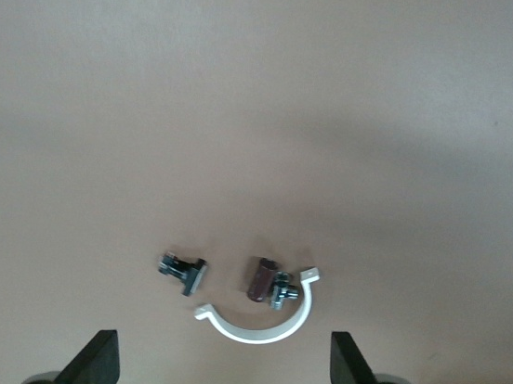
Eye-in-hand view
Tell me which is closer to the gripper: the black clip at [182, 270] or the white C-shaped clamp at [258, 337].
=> The black clip.
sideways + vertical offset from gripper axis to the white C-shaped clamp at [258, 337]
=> Right 1.1 inches and down 6.7 inches.
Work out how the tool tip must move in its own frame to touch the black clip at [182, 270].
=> Left 3.4 inches, down 2.0 inches and forward 14.4 inches.
